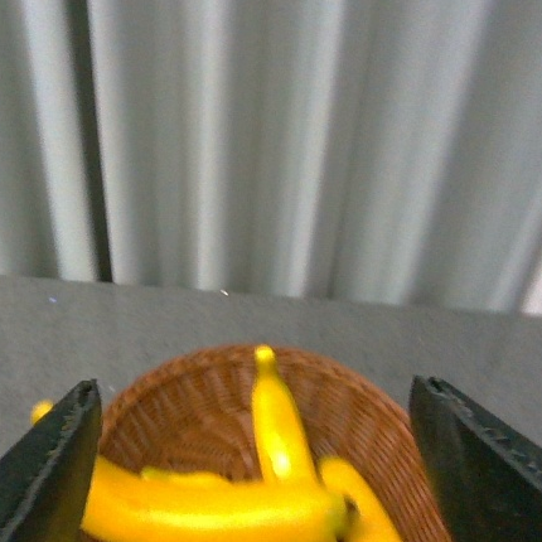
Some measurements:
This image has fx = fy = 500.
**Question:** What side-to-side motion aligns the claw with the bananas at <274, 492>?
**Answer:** For the bananas at <274, 492>: 40 mm right.

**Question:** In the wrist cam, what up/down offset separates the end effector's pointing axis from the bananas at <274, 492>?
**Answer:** Around 208 mm down, I think.

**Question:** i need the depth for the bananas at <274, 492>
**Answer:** About 319 mm.

